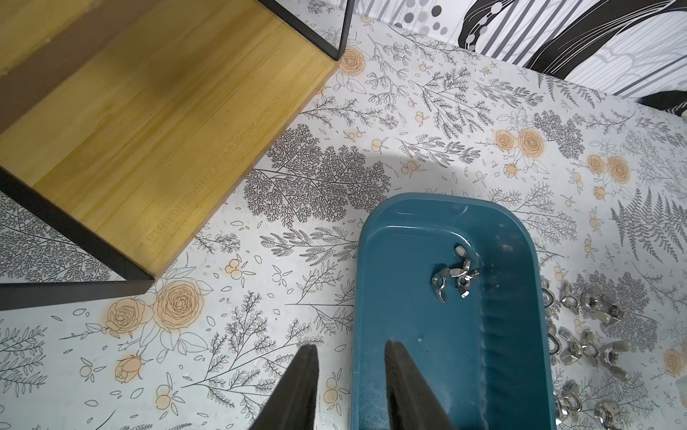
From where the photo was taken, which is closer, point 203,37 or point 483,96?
point 203,37

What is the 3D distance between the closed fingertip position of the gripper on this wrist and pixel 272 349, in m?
0.15

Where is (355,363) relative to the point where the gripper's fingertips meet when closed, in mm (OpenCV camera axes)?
(6, 46, 75)

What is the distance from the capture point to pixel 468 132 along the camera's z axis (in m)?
0.30

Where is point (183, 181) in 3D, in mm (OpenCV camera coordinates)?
(-150, -30, 221)

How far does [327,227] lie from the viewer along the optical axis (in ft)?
0.82

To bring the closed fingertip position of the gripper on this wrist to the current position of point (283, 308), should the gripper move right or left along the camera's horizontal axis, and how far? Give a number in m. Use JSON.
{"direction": "left", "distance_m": 0.060}

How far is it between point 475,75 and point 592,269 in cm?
27.6

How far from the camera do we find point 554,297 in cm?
26.6

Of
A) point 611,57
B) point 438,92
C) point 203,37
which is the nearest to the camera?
point 203,37

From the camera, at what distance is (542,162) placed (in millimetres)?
318

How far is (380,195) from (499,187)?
154 millimetres

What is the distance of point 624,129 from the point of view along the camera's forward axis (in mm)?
359

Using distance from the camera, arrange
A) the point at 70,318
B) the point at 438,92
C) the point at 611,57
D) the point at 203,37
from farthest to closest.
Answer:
the point at 611,57 > the point at 438,92 > the point at 203,37 > the point at 70,318

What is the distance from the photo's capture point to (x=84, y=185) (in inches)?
8.10

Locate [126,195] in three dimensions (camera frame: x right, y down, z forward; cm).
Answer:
(-19.3, -1.7, 21.0)

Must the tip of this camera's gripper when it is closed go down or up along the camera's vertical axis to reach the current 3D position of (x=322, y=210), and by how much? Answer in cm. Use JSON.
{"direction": "up", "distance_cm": 5.6}

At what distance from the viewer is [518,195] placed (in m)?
0.30

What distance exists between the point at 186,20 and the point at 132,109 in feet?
0.35

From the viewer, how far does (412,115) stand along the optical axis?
0.29 metres

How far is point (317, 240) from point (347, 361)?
0.363ft

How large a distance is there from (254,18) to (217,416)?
36.5 centimetres

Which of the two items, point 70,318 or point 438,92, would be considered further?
point 438,92

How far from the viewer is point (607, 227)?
31.9 centimetres

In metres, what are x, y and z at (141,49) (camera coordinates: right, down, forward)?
(-0.201, -0.153, 0.236)

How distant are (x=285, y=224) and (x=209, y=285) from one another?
8.4 centimetres

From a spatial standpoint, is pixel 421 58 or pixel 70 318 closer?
pixel 70 318
